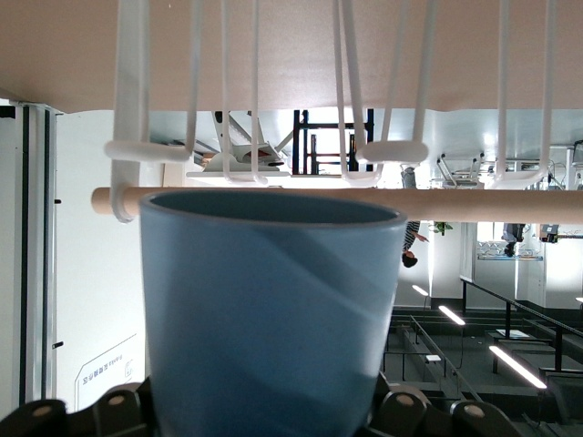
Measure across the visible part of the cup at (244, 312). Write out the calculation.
True span ~ 6.7 cm
Opposite edges: (146, 312), (391, 312)
Span in pixels = 391 - 146 = 245 px
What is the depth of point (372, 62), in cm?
38.2
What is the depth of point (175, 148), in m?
0.146
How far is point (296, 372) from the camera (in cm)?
8.4
